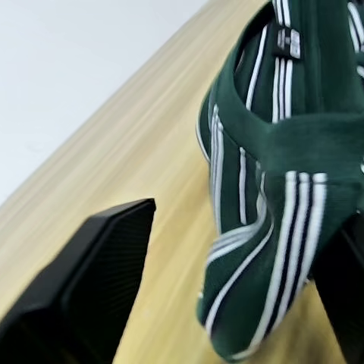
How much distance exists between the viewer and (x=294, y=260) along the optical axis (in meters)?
0.065

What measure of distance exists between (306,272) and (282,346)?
0.059 m

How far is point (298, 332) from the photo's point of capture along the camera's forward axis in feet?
0.319

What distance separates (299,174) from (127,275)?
63mm

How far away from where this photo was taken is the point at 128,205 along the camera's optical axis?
0.087 meters

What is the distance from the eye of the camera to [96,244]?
63 mm

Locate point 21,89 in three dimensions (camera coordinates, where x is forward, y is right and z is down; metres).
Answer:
(0.624, -0.389, -0.224)

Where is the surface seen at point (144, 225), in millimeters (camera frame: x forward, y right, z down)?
(90, -14, 17)

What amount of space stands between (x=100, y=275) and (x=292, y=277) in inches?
2.18

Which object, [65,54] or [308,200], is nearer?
[308,200]

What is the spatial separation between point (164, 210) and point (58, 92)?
60.2cm

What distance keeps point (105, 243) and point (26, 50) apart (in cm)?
74.1

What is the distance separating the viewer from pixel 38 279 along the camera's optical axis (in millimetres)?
56

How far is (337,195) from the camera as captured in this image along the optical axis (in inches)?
2.40

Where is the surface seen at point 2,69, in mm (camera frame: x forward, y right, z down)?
(598, -415, -261)

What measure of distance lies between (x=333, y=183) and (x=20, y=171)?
0.730m

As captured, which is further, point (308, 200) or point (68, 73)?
point (68, 73)

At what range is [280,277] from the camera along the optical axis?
0.067m

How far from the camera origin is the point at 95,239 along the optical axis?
0.063 meters

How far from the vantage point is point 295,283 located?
6.6 cm
